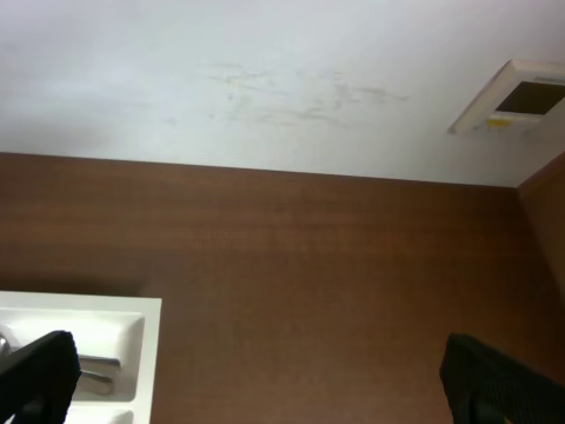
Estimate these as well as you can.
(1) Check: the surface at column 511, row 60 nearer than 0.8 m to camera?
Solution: Yes
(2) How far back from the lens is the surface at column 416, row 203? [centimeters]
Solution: 69
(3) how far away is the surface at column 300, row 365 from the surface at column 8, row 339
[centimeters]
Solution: 36
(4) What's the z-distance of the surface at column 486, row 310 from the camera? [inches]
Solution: 24
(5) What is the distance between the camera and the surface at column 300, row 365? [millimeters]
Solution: 504
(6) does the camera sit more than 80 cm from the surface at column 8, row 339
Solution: No
